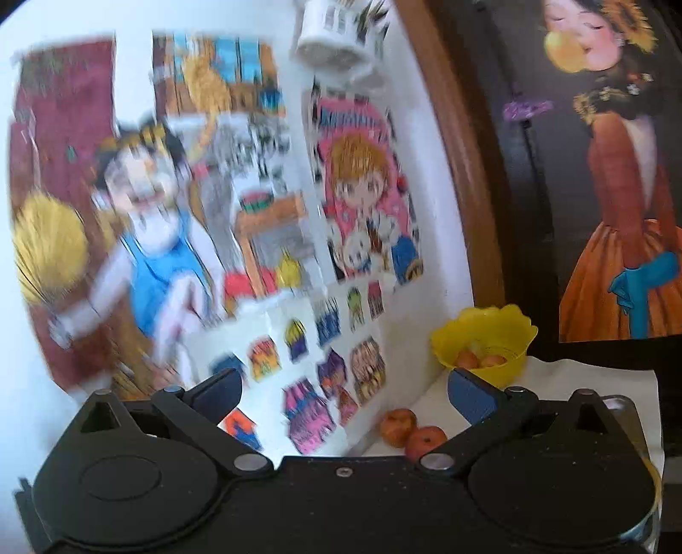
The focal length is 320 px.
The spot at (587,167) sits sixty centimetres from the camera.
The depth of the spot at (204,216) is thirty-three centimetres.
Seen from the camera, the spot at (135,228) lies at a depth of twenty-seven centimetres.
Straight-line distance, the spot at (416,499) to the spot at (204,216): thirty-five centimetres.
